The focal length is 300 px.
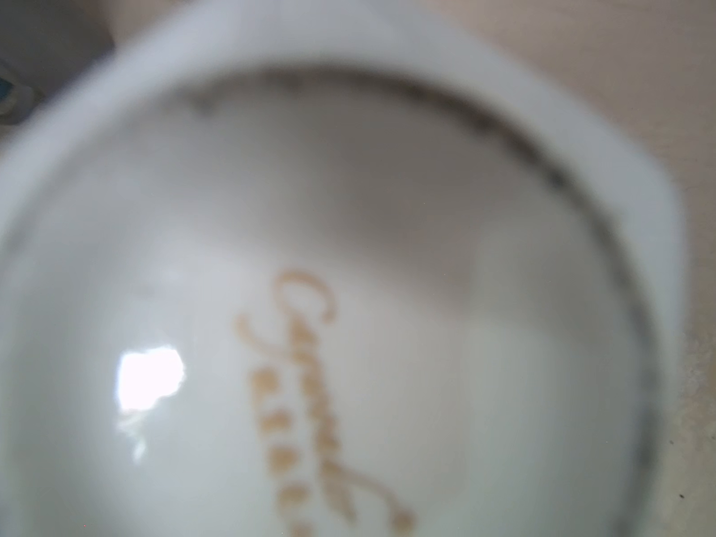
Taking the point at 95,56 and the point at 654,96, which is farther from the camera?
the point at 95,56

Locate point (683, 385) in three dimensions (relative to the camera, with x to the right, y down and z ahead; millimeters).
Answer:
(190, 64, 182)

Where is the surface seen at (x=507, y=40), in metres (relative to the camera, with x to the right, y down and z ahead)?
(0.102, -0.147, 0.207)

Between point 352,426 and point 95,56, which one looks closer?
point 352,426

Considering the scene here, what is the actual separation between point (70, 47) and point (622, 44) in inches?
15.34

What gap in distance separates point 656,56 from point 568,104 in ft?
0.19

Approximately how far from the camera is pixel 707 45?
0.627ft

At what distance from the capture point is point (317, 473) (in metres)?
0.17

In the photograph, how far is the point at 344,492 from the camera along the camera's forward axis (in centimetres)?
6.6

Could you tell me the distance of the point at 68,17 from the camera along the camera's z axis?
216mm

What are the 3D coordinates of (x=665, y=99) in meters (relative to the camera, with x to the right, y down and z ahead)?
(0.192, -0.099, 0.192)

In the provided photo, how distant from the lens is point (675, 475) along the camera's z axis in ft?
0.59

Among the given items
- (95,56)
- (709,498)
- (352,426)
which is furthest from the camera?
(95,56)

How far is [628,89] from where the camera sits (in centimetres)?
19.5

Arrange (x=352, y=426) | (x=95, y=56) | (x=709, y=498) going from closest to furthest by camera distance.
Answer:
(x=352, y=426)
(x=709, y=498)
(x=95, y=56)

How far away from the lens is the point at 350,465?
0.242 feet

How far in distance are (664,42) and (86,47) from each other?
0.41 metres

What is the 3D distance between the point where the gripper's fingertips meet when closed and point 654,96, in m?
0.26

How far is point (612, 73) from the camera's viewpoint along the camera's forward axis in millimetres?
197

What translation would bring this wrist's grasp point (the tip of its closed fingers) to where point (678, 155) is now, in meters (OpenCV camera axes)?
(0.200, -0.115, 0.094)

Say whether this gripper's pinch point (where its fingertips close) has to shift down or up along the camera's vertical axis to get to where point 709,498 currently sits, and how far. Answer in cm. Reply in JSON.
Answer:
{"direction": "down", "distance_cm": 7.2}

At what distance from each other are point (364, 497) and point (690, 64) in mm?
293

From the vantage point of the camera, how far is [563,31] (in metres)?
0.20

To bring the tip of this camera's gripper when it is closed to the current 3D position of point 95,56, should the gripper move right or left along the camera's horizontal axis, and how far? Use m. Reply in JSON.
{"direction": "left", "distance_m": 0.209}

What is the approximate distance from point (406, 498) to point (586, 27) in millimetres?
300

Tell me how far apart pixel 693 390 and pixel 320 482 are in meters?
0.22
